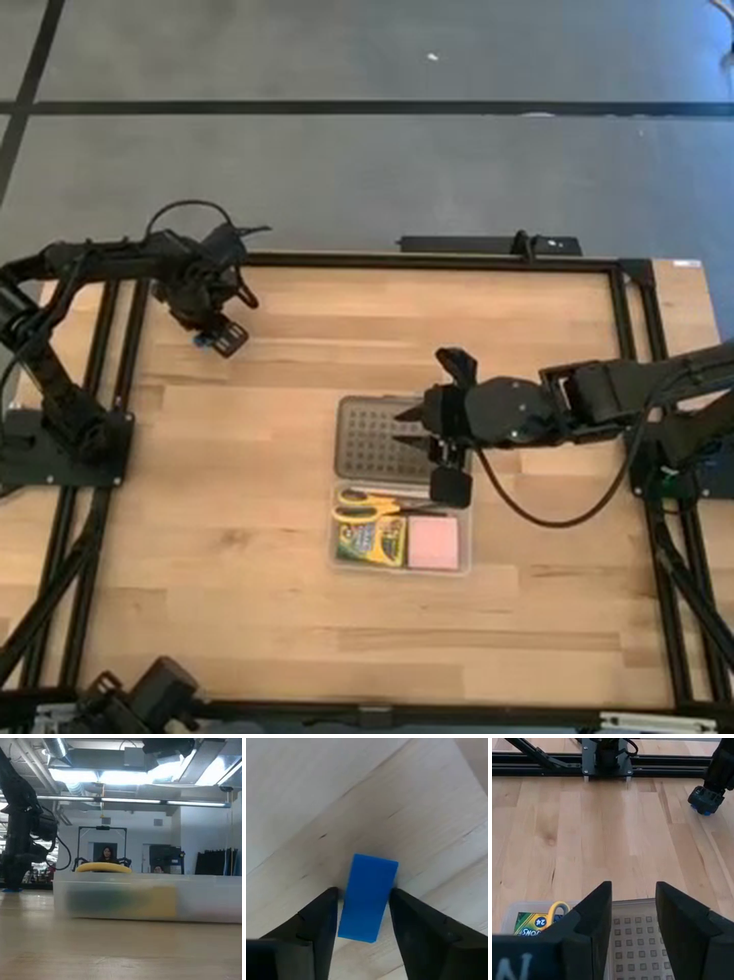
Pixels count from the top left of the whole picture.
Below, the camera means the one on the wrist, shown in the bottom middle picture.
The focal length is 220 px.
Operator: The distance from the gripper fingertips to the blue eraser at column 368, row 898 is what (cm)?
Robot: From the fingertips, the distance to the blue eraser at column 368, row 898 comes to 1.2 centimetres.
